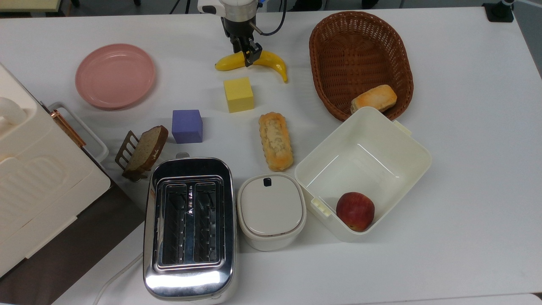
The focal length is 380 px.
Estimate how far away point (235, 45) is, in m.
0.996
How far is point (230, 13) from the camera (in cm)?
81.6
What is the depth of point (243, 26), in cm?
85.8
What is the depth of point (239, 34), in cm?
88.2
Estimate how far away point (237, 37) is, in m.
0.912
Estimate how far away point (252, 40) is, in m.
0.906
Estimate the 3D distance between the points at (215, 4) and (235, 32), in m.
0.086
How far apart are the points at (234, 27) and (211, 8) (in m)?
0.067
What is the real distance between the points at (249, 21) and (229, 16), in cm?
5.4
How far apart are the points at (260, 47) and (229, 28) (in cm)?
8.6
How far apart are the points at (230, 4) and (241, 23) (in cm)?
6.5
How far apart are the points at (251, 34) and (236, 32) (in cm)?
4.0
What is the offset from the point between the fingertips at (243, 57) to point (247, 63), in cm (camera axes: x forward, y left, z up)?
-2.3, -1.3, -2.2
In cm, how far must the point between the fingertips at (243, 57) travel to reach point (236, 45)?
3.6
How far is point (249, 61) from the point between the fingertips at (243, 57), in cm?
4.4
